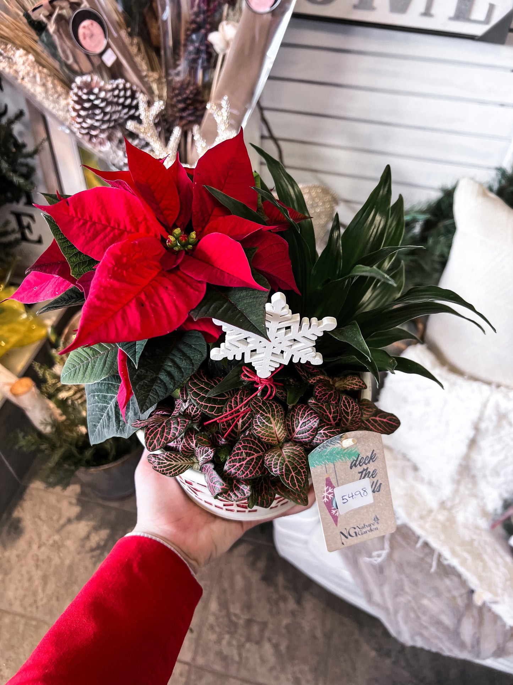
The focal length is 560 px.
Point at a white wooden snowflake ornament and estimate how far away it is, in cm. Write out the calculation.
Pixel: (278, 342)
Opposite edges: (210, 353), (336, 327)
Span in pixels = sqrt((336 - 210)^2 + (353 - 327)^2) = 129 px
Physical span: about 8.5 cm
Distance = focal length * physical span / span in pixels = 560 * 8.5 / 129 = 36.9 cm
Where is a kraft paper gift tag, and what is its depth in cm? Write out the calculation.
Pixel: (352, 489)
Opposite edges: (347, 433), (356, 542)
Span in pixels = sqrt((356 - 347)^2 + (542 - 433)^2) = 109 px
Physical span: about 8.3 cm
Distance = focal length * physical span / span in pixels = 560 * 8.3 / 109 = 42.6 cm
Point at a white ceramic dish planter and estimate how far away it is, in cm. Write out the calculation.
Pixel: (223, 504)
Opposite edges: (137, 434), (272, 518)
Span in pixels = sqrt((272 - 137)^2 + (518 - 434)^2) = 159 px
Physical span: about 14.3 cm
Distance = focal length * physical span / span in pixels = 560 * 14.3 / 159 = 50.4 cm
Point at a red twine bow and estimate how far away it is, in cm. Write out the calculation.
Pixel: (259, 387)
Opposite edges: (223, 436), (282, 364)
Span in pixels = sqrt((282 - 223)^2 + (436 - 364)^2) = 93 px
Physical span: about 7.1 cm
Distance = focal length * physical span / span in pixels = 560 * 7.1 / 93 = 42.8 cm
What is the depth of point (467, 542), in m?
0.71
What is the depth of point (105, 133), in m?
0.64
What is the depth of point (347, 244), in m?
0.47
